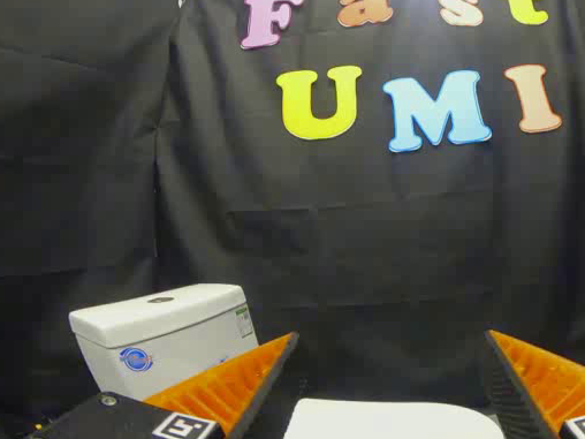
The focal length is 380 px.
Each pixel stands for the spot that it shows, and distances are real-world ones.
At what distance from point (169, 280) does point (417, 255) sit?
891 millimetres

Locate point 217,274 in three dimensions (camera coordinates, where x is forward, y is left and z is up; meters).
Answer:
(1.312, 0.274, -0.223)

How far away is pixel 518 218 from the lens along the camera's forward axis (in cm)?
106.1

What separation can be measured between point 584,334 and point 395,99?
119.0cm

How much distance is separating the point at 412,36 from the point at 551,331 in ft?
4.430

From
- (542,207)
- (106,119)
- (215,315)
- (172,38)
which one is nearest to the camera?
(215,315)

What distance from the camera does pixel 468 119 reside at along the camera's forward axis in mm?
1127

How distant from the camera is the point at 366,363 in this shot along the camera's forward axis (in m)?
1.183

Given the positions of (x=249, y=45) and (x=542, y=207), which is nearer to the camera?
(x=542, y=207)

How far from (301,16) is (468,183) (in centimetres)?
101.7

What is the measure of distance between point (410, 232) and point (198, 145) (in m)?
0.817

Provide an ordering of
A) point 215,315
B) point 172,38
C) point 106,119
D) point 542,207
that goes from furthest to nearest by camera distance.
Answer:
point 172,38
point 106,119
point 542,207
point 215,315

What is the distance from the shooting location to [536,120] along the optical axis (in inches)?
40.67

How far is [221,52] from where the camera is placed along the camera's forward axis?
1.351 meters

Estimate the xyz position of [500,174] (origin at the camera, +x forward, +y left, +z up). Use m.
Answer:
(1.090, -0.673, 0.162)

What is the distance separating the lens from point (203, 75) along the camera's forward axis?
4.459ft

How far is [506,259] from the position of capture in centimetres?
107.4

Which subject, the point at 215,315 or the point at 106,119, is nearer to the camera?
the point at 215,315

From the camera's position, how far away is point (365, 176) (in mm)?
1214

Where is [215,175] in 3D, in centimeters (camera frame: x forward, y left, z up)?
(131.8, 27.7, 16.8)

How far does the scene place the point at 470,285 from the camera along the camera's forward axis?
1.101 meters

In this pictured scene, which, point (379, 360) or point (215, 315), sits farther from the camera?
point (379, 360)

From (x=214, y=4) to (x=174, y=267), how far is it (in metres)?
1.247
